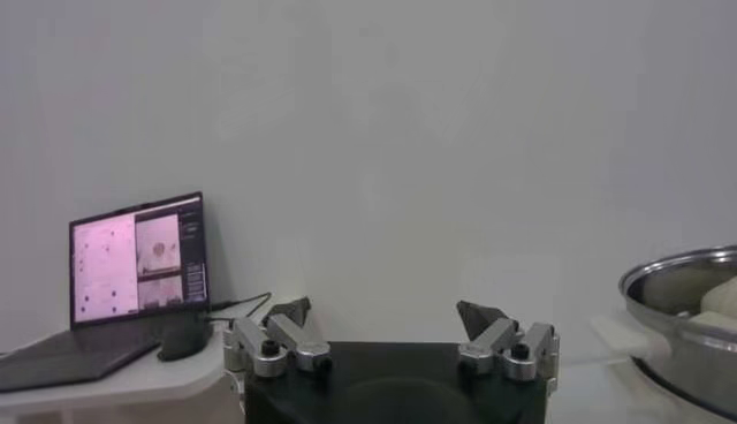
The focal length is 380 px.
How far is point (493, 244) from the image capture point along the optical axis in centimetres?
69.9

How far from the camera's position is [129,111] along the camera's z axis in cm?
86.8

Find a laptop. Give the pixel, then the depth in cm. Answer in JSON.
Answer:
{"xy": [136, 277], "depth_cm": 82.4}

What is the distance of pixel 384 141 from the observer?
73.4 cm

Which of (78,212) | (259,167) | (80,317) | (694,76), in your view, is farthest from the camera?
(78,212)

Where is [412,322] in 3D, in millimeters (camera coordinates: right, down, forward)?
(84, 212, 743)

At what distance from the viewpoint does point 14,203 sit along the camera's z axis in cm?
97.3

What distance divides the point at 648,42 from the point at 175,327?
2.885ft

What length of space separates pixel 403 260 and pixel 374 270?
0.201 ft

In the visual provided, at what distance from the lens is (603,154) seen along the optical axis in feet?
2.111

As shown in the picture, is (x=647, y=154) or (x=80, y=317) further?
(x=80, y=317)

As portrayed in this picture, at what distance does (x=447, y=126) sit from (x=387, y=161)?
0.427 ft

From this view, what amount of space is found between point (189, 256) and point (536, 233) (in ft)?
2.261

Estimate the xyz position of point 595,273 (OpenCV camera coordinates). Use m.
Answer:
(0.396, 0.105, 0.660)

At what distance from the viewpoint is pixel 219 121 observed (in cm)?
81.6

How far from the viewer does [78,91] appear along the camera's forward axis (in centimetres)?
89.6

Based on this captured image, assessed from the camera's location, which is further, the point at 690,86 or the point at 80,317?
the point at 80,317

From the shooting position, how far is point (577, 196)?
65.8 cm
